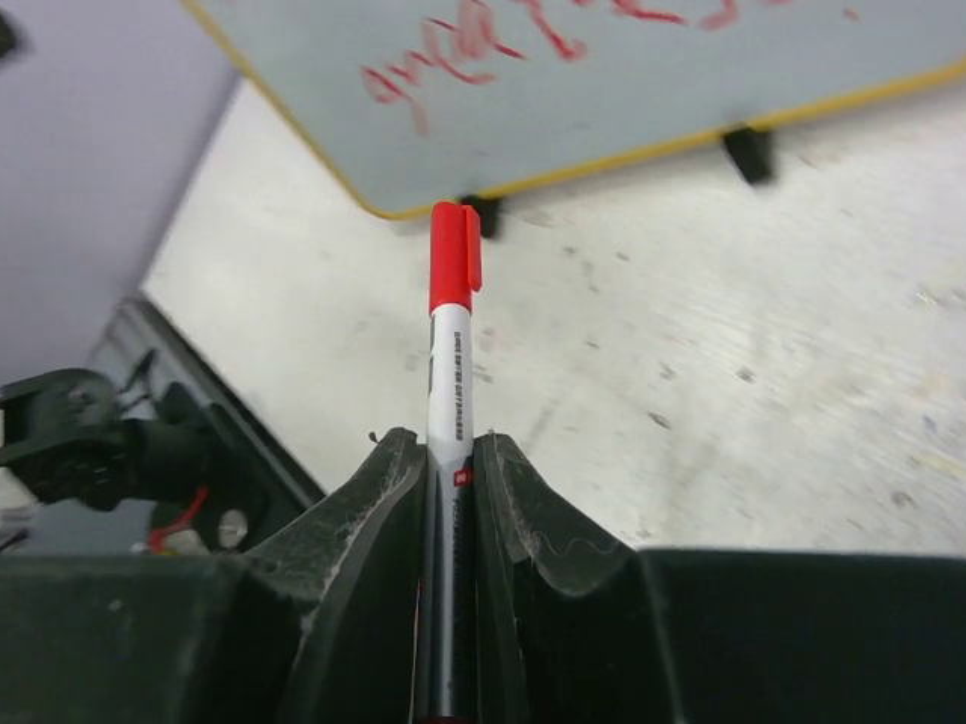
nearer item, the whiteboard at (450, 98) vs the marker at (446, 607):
the marker
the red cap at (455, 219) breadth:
1.4 cm
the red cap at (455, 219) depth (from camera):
19.2 cm
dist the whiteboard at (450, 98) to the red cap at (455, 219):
18.8 cm
